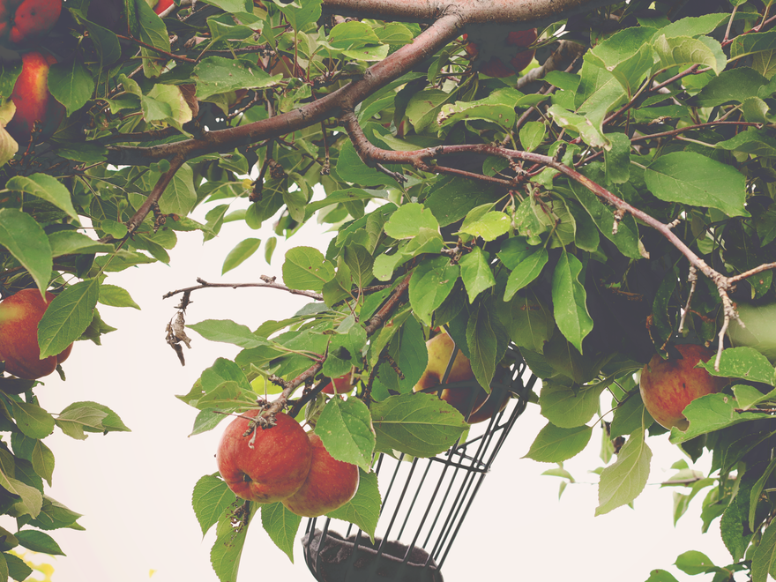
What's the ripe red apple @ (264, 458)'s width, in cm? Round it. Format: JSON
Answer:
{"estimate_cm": 7}
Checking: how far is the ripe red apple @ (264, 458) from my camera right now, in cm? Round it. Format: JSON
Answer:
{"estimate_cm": 61}
